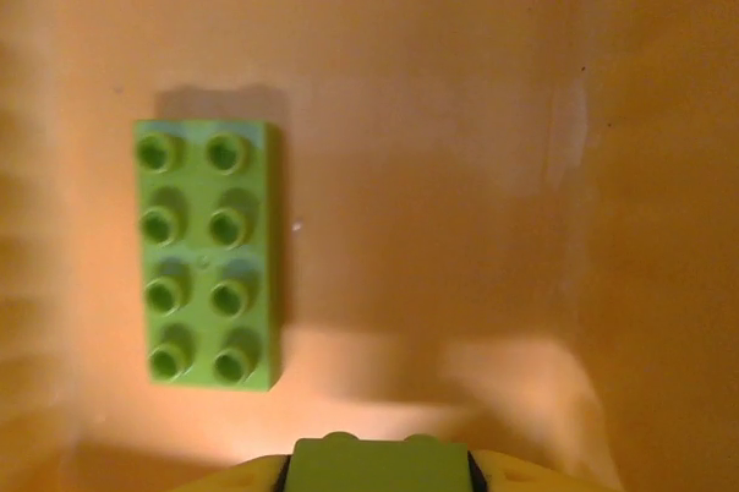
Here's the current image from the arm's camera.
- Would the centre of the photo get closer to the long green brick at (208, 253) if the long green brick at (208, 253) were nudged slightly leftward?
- No
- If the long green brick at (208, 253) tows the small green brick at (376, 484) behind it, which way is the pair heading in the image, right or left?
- Left
